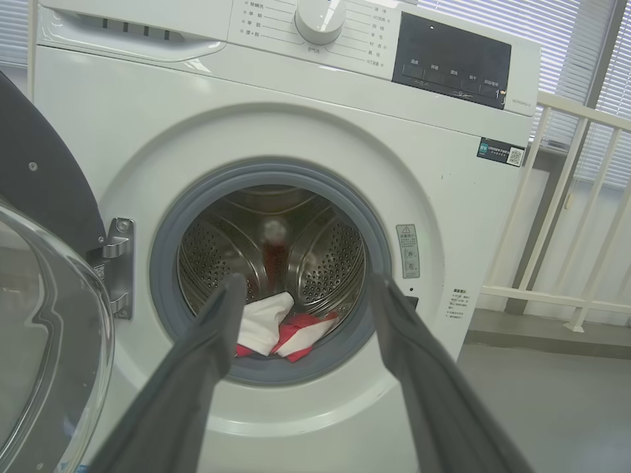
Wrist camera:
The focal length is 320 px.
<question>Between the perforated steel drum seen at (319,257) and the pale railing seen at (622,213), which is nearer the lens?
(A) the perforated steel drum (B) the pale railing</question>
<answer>(A) the perforated steel drum</answer>
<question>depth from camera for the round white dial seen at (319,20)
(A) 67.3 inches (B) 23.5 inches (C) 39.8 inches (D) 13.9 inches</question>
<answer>(D) 13.9 inches</answer>
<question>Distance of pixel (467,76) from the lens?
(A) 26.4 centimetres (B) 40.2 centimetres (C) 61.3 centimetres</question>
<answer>(B) 40.2 centimetres</answer>
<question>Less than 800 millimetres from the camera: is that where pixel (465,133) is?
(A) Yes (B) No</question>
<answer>(A) Yes</answer>
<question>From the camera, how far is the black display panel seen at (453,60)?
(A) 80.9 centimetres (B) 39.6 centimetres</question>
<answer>(B) 39.6 centimetres</answer>
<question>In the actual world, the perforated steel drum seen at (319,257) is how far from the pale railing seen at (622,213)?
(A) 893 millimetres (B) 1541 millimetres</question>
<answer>(B) 1541 millimetres</answer>
